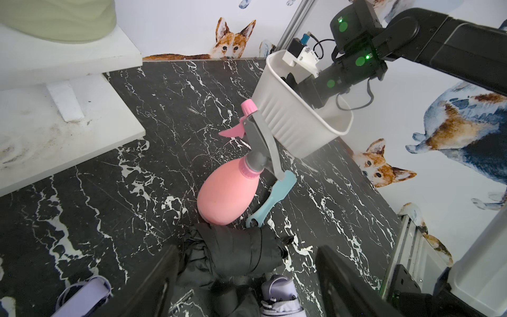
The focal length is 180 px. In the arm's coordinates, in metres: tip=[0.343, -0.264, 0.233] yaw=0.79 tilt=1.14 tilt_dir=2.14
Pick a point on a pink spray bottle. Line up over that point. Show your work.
Pink spray bottle: pixel (228, 190)
Spot straight below the gripper: (191, 274)
Offset right in the picture ≈ 0.024 m
Offset up in the picture ≈ 0.087 m
Picture right, in the arm's axes = (cos(yaw), sin(yaw)) = (cos(0.79), sin(0.79)) = (0.704, 0.710)
Picture up, in the arm's axes = (-sin(yaw), cos(yaw)) = (-0.710, 0.704)
Move = offset right × picture right + offset up × picture up = 0.024 × (0.704, 0.710) + 0.087 × (-0.710, 0.704) = (-0.045, 0.078) m
Target = tip + move = (0.343, -0.264) + (-0.045, 0.078) = (0.298, -0.186) m
Length of the move = √((-0.045)² + 0.078²) = 0.090 m
Lined up before moving (within 0.02 m)? 0.090 ≥ 0.02, so no
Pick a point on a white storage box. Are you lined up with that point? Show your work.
White storage box: pixel (303, 128)
Spot straight below the gripper: (191, 274)
Offset right in the picture ≈ 0.194 m
Offset up in the picture ≈ 0.264 m
Picture right, in the arm's axes = (cos(yaw), sin(yaw)) = (cos(0.79), sin(0.79)) = (0.704, 0.710)
Picture up, in the arm's axes = (-sin(yaw), cos(yaw)) = (-0.710, 0.704)
Move = offset right × picture right + offset up × picture up = 0.194 × (0.704, 0.710) + 0.264 × (-0.710, 0.704) = (-0.051, 0.324) m
Target = tip + move = (0.343, -0.264) + (-0.051, 0.324) = (0.292, 0.060) m
Length of the move = √((-0.051)² + 0.324²) = 0.328 m
Lined up (within 0.02 m)? 0.328 ≥ 0.02, so no
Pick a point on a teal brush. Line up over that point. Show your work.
Teal brush: pixel (284, 185)
Spot straight below the gripper: (191, 274)
Offset right in the picture ≈ 0.178 m
Offset up in the picture ≈ 0.160 m
Picture right, in the arm's axes = (cos(yaw), sin(yaw)) = (cos(0.79), sin(0.79)) = (0.704, 0.710)
Picture up, in the arm's axes = (-sin(yaw), cos(yaw)) = (-0.710, 0.704)
Move = offset right × picture right + offset up × picture up = 0.178 × (0.704, 0.710) + 0.160 × (-0.710, 0.704) = (0.012, 0.239) m
Target = tip + move = (0.343, -0.264) + (0.012, 0.239) = (0.355, -0.025) m
Length of the move = √(0.012² + 0.239²) = 0.239 m
Lined up before moving (within 0.02 m)? 0.239 ≥ 0.02, so no
